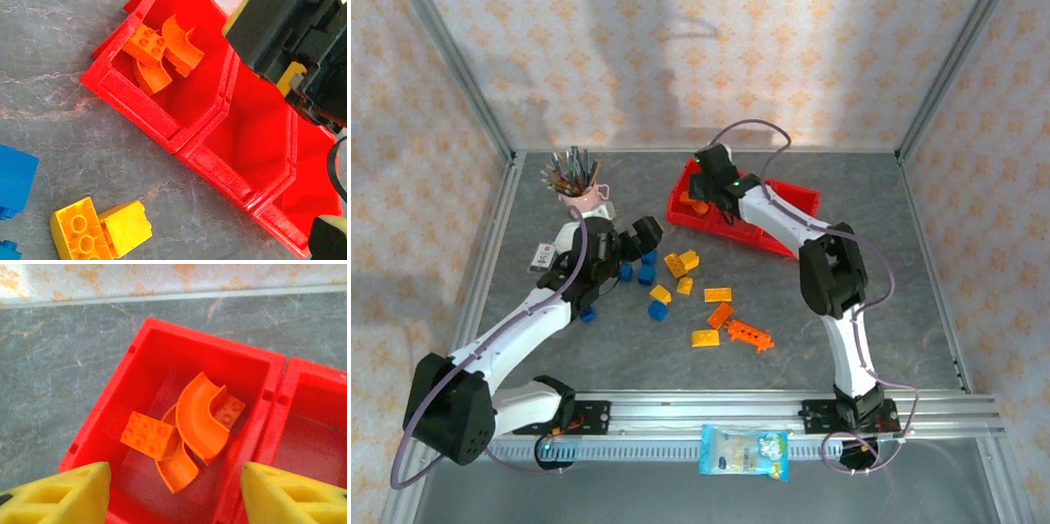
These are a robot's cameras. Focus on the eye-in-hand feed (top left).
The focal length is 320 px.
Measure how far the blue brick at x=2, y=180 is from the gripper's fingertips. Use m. The fingertips are 0.151 metres from the blue brick at x=2, y=180.
